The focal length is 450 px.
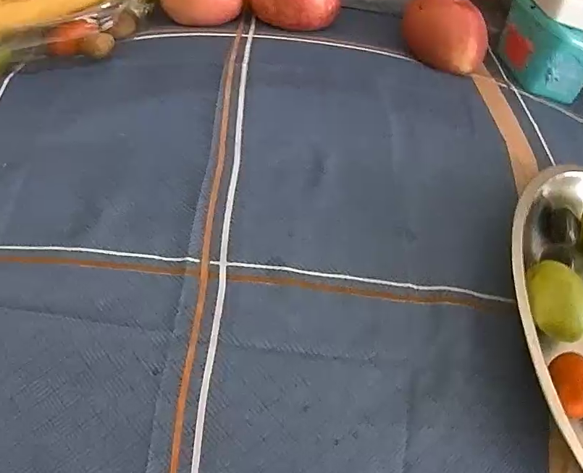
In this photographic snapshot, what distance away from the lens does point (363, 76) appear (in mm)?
328

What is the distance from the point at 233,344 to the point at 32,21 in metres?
0.293

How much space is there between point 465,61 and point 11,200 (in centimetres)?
35.5

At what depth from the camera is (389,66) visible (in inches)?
13.49

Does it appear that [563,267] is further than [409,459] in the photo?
Yes

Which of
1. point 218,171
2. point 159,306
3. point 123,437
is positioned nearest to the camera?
point 123,437

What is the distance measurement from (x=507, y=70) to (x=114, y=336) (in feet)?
1.387

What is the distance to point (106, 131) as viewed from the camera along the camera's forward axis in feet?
0.905

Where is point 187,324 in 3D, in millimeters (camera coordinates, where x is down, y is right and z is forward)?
(42, -50, 208)

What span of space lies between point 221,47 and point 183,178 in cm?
14.3

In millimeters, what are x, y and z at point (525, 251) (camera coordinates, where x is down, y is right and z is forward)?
(-1, 137, 236)

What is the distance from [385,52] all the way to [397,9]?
0.304ft

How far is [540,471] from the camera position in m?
0.188

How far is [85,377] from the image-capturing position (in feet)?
0.613

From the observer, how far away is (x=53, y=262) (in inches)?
8.64

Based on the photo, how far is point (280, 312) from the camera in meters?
0.218

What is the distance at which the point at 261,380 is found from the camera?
0.648 feet

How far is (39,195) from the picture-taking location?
24.4 centimetres

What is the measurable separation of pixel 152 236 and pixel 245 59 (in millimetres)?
171

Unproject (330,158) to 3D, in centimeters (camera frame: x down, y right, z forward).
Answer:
(-4.9, 2.5, 27.7)

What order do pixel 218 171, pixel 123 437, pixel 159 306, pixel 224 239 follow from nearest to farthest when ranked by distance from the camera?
pixel 123 437 < pixel 159 306 < pixel 224 239 < pixel 218 171

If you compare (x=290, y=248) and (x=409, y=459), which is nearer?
(x=409, y=459)

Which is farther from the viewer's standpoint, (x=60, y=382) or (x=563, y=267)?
(x=563, y=267)
